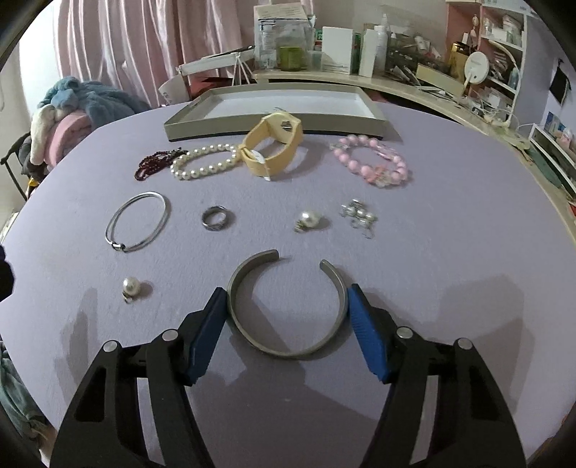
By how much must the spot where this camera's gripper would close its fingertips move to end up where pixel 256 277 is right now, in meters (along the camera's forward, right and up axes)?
(0.006, -0.020, 0.009)

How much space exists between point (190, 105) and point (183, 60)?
84.5 cm

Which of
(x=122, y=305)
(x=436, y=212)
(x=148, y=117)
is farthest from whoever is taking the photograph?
(x=148, y=117)

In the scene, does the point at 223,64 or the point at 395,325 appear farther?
the point at 223,64

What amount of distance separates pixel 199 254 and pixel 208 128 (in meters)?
0.189

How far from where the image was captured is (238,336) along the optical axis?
0.112 m

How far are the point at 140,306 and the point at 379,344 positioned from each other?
14.3 centimetres

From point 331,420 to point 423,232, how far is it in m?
0.149

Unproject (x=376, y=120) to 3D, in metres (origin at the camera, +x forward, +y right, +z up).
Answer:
(0.227, 0.106, 0.137)

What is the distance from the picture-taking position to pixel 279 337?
111 mm

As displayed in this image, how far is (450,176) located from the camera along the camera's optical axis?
206 mm

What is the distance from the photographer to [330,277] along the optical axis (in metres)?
0.133

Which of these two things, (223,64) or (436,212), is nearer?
(436,212)

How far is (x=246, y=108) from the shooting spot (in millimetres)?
329

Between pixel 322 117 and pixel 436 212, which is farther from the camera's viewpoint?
pixel 322 117

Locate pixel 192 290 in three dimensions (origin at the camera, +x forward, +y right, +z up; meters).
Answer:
(0.130, -0.061, -0.036)

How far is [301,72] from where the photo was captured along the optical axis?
606 mm

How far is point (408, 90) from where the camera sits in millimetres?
559

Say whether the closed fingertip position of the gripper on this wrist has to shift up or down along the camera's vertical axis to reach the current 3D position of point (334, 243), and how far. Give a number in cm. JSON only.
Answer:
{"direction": "up", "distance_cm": 3.0}

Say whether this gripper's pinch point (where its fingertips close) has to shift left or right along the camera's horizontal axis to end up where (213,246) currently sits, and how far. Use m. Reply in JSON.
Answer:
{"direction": "left", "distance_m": 0.054}

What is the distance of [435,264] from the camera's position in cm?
13.6

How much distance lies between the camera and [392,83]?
602 millimetres

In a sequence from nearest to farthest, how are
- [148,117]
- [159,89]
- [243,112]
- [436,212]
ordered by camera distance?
[436,212] → [243,112] → [148,117] → [159,89]

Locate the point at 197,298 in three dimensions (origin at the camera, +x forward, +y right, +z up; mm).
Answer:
(126, -56, -40)

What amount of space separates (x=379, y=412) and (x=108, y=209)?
0.955ft

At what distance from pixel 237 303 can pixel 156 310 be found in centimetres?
5.6

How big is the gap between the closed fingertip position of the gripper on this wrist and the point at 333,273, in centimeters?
3.0
